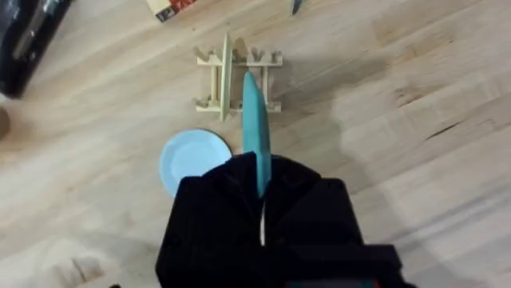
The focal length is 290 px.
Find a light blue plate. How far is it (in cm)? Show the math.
Pixel: (196, 151)
Opposite edges: (161, 175), (218, 137)
Apparent size = sqrt((218 - 161)^2 + (175 - 137)^2) = 69 px
Real size: about 10.7 cm
Distance = focal length * real size / apparent size = 290 * 10.7 / 69 = 45.0 cm
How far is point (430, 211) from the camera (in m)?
0.436
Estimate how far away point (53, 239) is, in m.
0.474
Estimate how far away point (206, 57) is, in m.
0.445
